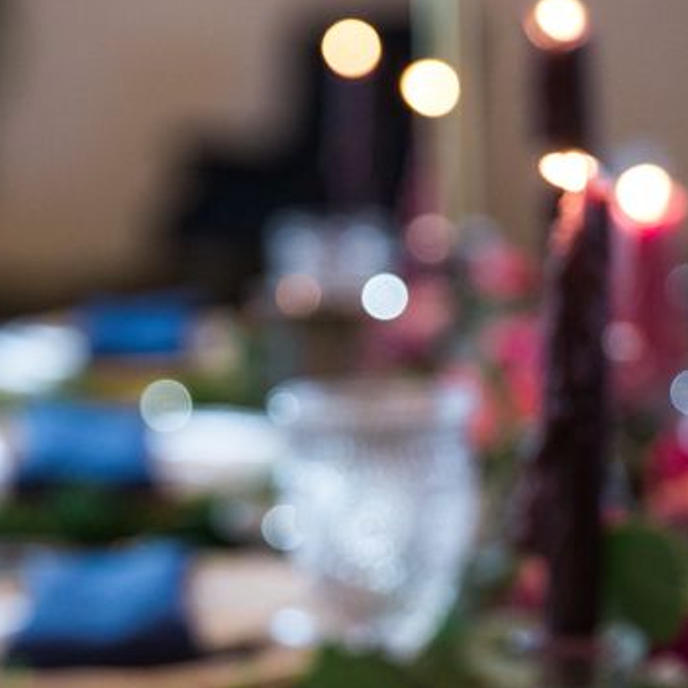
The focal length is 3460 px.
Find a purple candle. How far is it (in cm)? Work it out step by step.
Location: (571, 422)
Opposite edges: (563, 657), (590, 183)
Apparent size = √((590 − 563)² + (657 − 183)²) = 475 px
Real size ≈ 18.8 cm
Distance from the camera = focal length × real size ÷ apparent size = 3460 × 18.8 ÷ 475 = 136.9 cm
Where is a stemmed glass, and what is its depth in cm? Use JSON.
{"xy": [371, 534], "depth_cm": 152.6}
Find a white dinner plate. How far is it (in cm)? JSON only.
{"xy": [0, 606], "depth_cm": 168.6}
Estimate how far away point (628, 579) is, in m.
1.401
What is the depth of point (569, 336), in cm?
136.8
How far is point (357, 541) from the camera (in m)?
1.528
